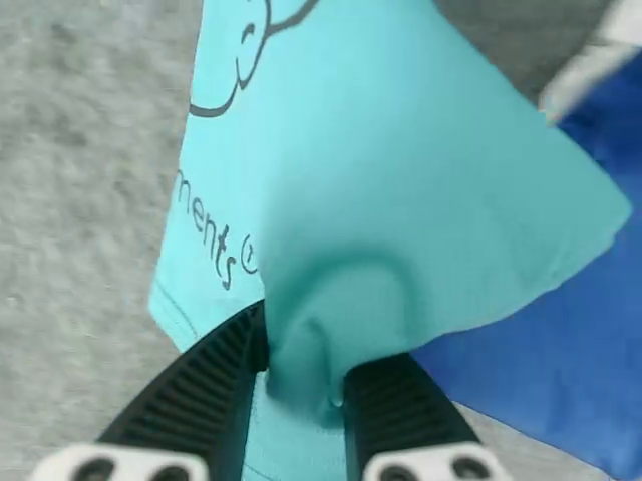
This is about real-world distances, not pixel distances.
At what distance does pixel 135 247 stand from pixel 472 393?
0.582ft

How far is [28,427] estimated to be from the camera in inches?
10.45

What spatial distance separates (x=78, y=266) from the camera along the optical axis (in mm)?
226

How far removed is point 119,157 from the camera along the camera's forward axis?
205mm

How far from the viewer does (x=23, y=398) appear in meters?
0.257

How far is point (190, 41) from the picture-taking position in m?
0.186

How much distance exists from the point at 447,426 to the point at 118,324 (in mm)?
203

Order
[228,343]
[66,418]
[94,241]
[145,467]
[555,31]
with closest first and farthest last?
[145,467]
[228,343]
[555,31]
[94,241]
[66,418]

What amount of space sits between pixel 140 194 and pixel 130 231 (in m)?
0.020

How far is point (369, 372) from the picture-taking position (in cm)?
10.3

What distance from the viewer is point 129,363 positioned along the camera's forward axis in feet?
0.812

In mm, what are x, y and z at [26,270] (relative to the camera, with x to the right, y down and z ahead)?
(-152, 14, 227)

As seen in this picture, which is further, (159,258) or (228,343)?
(159,258)

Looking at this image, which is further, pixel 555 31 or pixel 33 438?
pixel 33 438

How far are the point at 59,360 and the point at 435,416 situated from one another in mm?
233

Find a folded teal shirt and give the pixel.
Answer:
[381, 189]

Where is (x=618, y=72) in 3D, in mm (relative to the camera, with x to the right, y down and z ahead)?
(104, -61, 164)

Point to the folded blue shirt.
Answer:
(571, 341)

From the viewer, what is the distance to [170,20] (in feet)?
0.601
